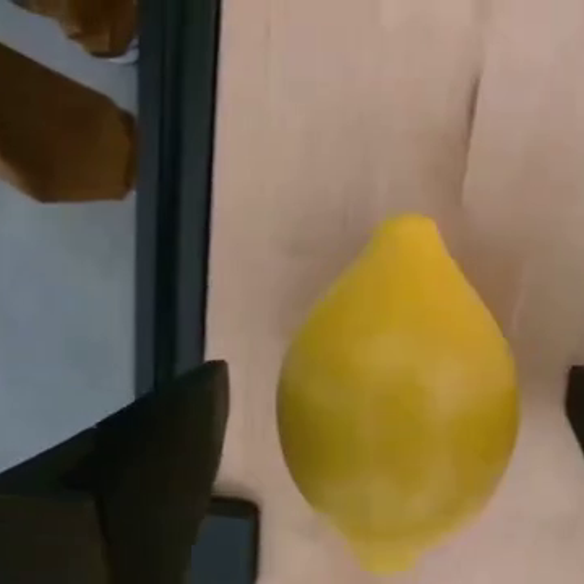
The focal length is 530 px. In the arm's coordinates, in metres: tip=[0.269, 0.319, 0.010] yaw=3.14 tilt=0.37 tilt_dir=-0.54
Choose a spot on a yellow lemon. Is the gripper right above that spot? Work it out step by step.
Yellow lemon: at (396, 347)
Going straight down, the gripper lands at: (394, 386)
Offset right in the image ≈ 0.005 m
Offset up in the image ≈ 0.015 m
Image right, in the arm's axes = (cos(yaw), sin(yaw)) = (cos(3.14), sin(3.14)) = (-1.000, 0.002)
Image up, in the arm's axes = (-sin(yaw), cos(yaw)) = (-0.002, -1.000)
Move = offset right · image right + offset up · image up = 0.005 · (-1.000, 0.002) + 0.015 · (-0.002, -1.000) = (-0.005, -0.015) m
New position = tip + move = (0.269, 0.319) + (-0.005, -0.015) = (0.264, 0.304) m
Distance to move = √((-0.005)² + (-0.015)²) = 0.016 m
Lined up (within 0.02 m)? 0.016 < 0.02, so yes
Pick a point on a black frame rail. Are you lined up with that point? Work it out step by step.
Black frame rail: at (177, 180)
Going straight down, the gripper lands at: (394, 386)
Offset right in the image ≈ -0.051 m
Offset up in the image ≈ 0.043 m
Image right, in the arm's axes = (cos(yaw), sin(yaw)) = (cos(3.14), sin(3.14)) = (-1.000, 0.002)
Image up, in the arm's axes = (-sin(yaw), cos(yaw)) = (-0.002, -1.000)
Move = offset right · image right + offset up · image up = -0.051 · (-1.000, 0.002) + 0.043 · (-0.002, -1.000) = (0.051, -0.043) m
New position = tip + move = (0.269, 0.319) + (0.051, -0.043) = (0.320, 0.276) m
Distance to move = √(0.051² + (-0.043)²) = 0.067 m
Lined up (within 0.02 m)? 0.067 ≥ 0.02, so no
